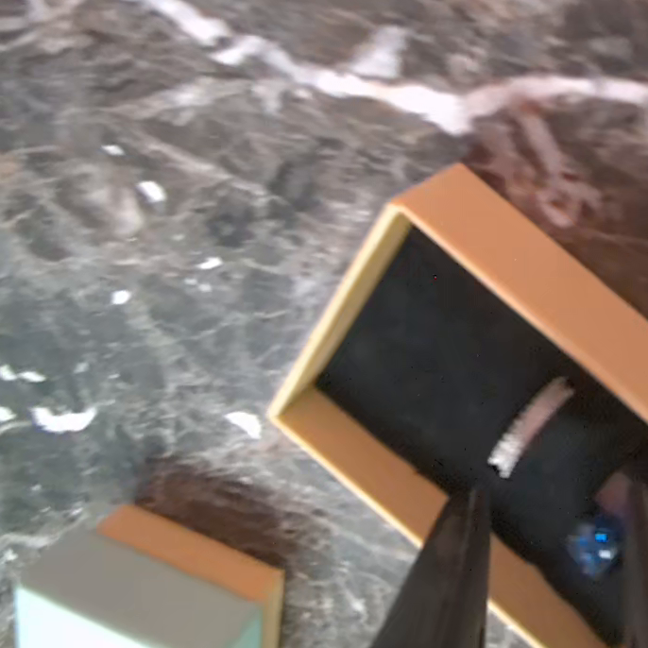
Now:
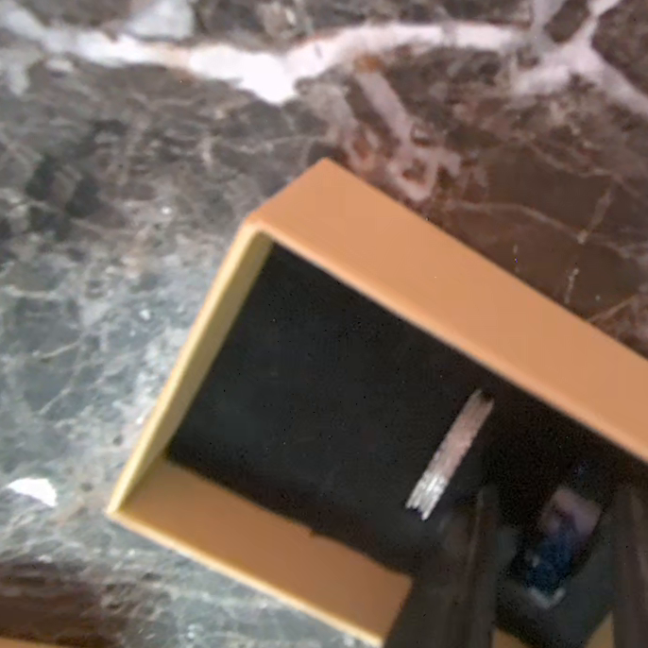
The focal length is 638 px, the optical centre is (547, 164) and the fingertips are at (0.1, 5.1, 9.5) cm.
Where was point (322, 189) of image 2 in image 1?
[452, 184]
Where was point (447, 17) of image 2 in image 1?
[598, 73]
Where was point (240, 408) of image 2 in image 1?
[372, 355]
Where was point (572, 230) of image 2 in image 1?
out of view
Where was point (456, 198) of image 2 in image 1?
[593, 228]
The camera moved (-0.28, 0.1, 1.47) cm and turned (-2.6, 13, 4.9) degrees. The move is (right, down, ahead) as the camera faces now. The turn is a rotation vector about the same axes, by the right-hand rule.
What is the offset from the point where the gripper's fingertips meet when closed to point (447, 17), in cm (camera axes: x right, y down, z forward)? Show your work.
Match in image 1: (598, 73)
Lens distortion: small
Corrected for the turn = (598, 73) rotated by (2.6, -13, -4.9) degrees = (443, 44)
Parallax in y = 44 - 17 = 27 px
Pixels from centre = 44 - 164 = -120 px
Depth = (focal length × move down - pixels from centre × move ahead) / parallax = (638 × 0.1 - (-120) × 1.47) / 27 = (63.8 - (-176.4)) / 27 = 240.2 / 27 = 8.9 cm
Right of the camera = (x - centre x) × depth / focal length = (447 - 547) × 8.9 / 638 = -1.4 cm
Down from the camera = (y - centre y) × depth / focal length = (17 - 164) × 8.9 / 638 = -2.1 cm
From the fingertips = (right, down, depth) - fingertips = (-1.4, -2.1, 8.9) - (0.1, 5.1, 9.5) = (-1.5, -7.2, -0.6) cm
Between the fingers? no
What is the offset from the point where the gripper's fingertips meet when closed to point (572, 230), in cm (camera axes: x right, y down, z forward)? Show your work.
Match in image 1: out of view, so can't triangulate
Depth by eye ≈ 10.4 cm
Right of the camera = (x - centre x) × depth / focal length = (572 - 547) × 10.4 / 638 = 0.4 cm
Down from the camera = (y - centre y) × depth / focal length = (230 - 164) × 10.4 / 638 = 1.1 cm
From the fingertips = (right, down, depth) - fingertips = (0.4, 1.1, 10.4) - (0.1, 5.1, 9.5) = (0.3, -4.0, 0.9) cm
Between the fingers? no
